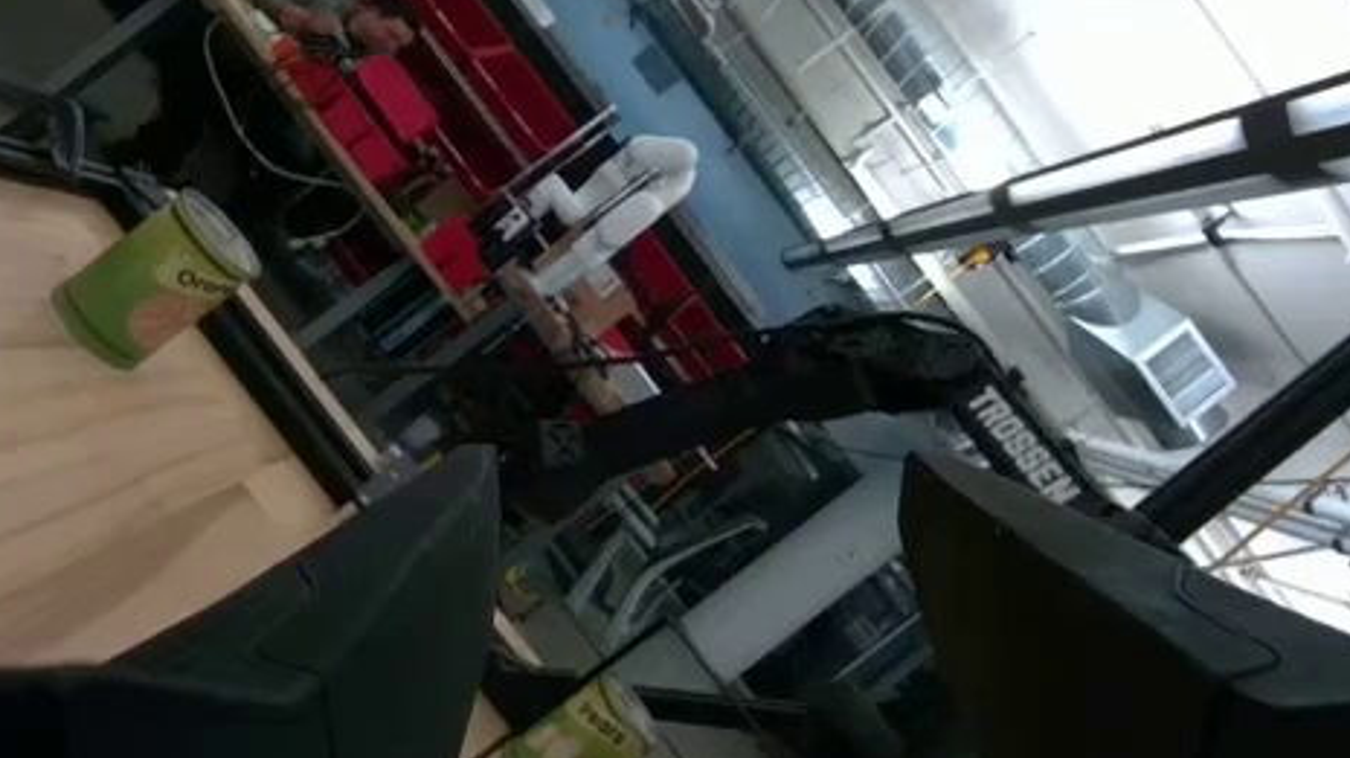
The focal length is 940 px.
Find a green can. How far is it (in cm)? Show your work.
Pixel: (172, 268)
Edges: (123, 239), (186, 326)
Span in the image = √((186 − 123)² + (326 − 239)²) = 107 px
Actual span ≈ 6.3 cm
Depth = focal length × actual span ÷ span in the image = 940 × 6.3 ÷ 107 = 55.3 cm
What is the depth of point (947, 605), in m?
0.09
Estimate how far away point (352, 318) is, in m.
3.34
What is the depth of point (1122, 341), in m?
3.54
